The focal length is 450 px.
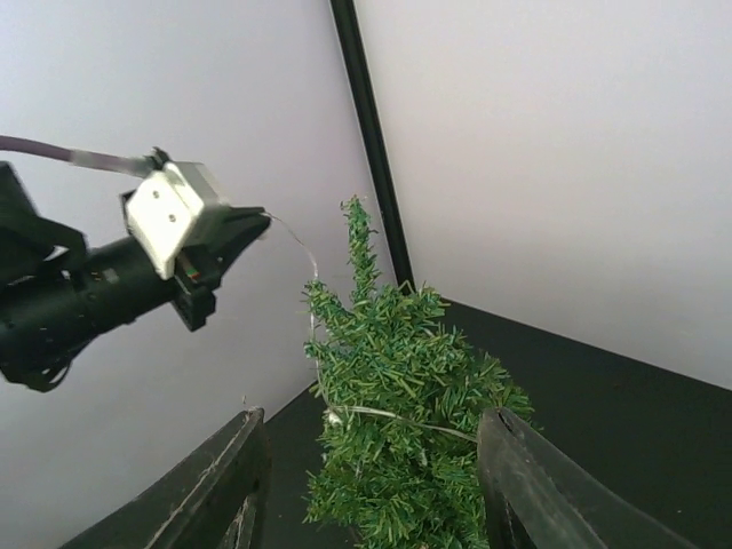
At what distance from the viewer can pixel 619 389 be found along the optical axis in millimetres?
700

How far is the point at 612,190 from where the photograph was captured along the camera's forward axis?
62.9 centimetres

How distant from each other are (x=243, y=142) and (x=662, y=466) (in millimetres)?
768

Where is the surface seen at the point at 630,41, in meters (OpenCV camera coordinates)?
(0.320, -0.279, 0.526)

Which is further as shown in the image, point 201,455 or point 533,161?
point 533,161

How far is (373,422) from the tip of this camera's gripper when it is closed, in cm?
26.1

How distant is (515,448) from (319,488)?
40.7 cm

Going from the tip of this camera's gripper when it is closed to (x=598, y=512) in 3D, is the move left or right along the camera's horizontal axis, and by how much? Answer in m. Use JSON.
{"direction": "right", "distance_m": 0.026}

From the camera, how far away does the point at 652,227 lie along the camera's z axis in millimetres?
616

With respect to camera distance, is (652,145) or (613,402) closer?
(652,145)

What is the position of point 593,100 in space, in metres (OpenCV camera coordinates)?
(0.307, -0.233, 0.588)

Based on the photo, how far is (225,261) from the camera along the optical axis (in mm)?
372

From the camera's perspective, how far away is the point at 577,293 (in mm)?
762

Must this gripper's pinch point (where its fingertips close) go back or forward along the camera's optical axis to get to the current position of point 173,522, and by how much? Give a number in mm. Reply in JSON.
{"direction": "back", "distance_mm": 42}

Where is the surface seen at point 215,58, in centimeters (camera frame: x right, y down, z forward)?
(-21.9, -32.6, 66.7)

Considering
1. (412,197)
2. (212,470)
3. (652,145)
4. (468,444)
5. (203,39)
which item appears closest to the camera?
(212,470)

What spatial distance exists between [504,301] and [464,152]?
30.8 centimetres

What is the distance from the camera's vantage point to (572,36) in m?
0.57

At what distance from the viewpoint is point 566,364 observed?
2.523ft

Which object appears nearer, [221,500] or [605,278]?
[221,500]

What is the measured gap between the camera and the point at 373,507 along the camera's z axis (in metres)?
0.36

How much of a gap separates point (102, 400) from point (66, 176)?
332mm

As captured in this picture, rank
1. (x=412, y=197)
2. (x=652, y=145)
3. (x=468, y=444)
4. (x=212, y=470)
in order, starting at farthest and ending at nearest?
(x=412, y=197) > (x=652, y=145) > (x=468, y=444) > (x=212, y=470)

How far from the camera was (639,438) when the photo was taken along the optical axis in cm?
62.4

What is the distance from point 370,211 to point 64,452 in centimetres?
68.0

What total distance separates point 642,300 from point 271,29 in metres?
0.72

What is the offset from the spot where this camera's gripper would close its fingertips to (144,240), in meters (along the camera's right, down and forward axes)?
(-0.146, -0.057, 0.199)
